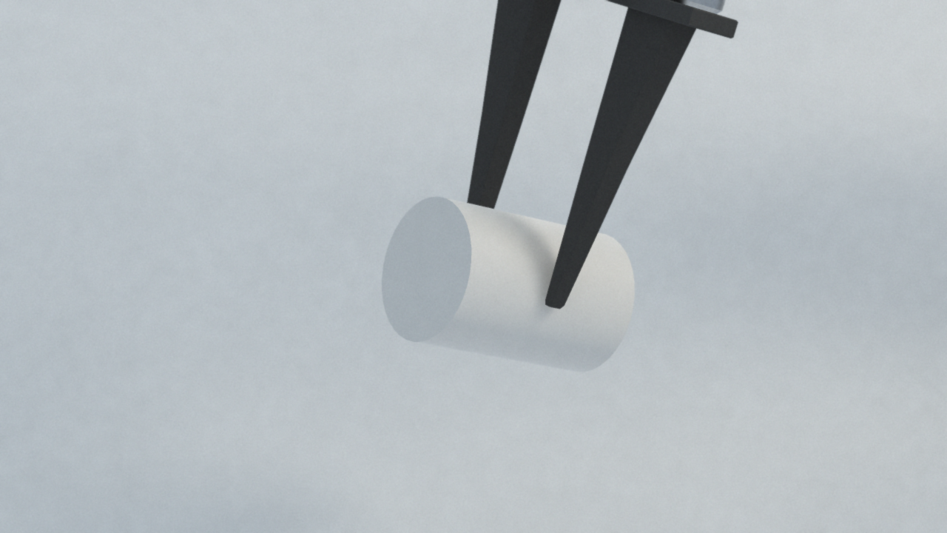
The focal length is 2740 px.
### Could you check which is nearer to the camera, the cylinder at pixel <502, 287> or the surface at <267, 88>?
The cylinder at pixel <502, 287> is closest.

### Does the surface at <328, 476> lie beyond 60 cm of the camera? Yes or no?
yes

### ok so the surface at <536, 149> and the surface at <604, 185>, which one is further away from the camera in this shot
The surface at <536, 149> is further.

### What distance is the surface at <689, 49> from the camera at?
122.6 cm, roughly.

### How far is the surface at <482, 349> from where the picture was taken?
I'd estimate 88.9 cm.

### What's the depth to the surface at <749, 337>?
105.4 cm.

